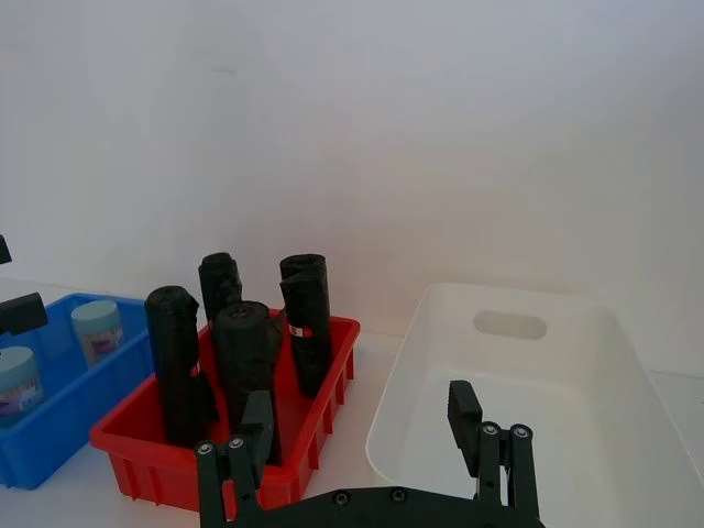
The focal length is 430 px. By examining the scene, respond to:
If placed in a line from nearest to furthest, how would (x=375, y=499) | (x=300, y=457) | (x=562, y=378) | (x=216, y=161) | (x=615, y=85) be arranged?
(x=375, y=499) < (x=300, y=457) < (x=615, y=85) < (x=562, y=378) < (x=216, y=161)

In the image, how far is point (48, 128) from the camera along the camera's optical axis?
0.650 m

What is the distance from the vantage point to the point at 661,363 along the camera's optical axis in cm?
52.8

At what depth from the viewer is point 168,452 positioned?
1.088ft

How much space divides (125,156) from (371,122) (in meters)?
0.373

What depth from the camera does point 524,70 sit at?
1.500 feet

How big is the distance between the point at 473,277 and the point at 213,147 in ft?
1.279

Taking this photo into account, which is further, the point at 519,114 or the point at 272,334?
the point at 519,114

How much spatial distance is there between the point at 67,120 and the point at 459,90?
1.847ft

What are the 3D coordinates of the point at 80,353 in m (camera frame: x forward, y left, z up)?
(0.573, 0.359, -0.119)

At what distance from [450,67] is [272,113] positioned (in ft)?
0.739

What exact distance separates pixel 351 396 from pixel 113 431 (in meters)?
0.242

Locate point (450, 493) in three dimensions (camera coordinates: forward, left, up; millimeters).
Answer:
(375, -87, -200)

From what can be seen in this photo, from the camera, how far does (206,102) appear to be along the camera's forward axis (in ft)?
1.877

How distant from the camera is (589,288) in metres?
0.520

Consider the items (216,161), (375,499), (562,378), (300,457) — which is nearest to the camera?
(375,499)

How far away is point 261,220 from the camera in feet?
2.011

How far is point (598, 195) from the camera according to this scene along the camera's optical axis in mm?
480

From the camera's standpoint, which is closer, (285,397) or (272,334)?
(272,334)

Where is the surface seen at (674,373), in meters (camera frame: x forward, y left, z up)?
(0.526, -0.398, -0.134)

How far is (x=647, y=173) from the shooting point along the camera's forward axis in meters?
0.459

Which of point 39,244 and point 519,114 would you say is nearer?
point 519,114

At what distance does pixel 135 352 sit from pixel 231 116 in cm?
31.8
